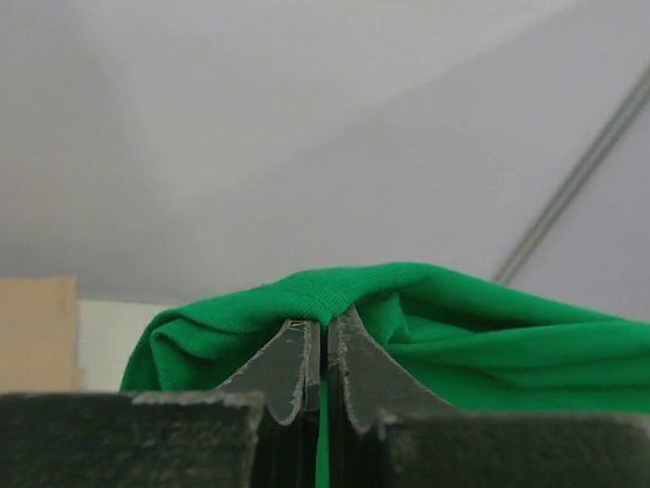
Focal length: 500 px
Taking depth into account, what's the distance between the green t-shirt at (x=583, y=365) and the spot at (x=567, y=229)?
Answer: 0.949 m.
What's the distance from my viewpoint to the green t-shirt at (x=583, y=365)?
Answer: 0.178 m.
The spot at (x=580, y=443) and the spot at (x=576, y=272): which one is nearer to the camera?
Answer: The spot at (x=580, y=443).
